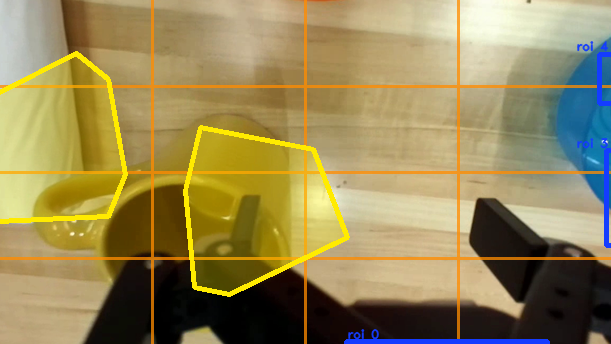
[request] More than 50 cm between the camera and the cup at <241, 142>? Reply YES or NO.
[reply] NO.
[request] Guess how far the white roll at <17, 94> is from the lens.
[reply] About 20.5 cm.
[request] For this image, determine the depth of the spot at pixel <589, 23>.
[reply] About 22.6 cm.
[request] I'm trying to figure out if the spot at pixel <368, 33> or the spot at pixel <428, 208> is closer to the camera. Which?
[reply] The spot at pixel <368, 33>.
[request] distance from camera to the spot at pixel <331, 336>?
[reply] About 7.5 cm.
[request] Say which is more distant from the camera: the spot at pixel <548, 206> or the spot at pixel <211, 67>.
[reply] The spot at pixel <548, 206>.
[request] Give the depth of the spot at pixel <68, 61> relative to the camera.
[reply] About 22.5 cm.
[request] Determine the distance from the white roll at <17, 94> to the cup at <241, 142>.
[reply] About 12.3 cm.
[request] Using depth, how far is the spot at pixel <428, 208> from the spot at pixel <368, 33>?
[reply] About 13.0 cm.
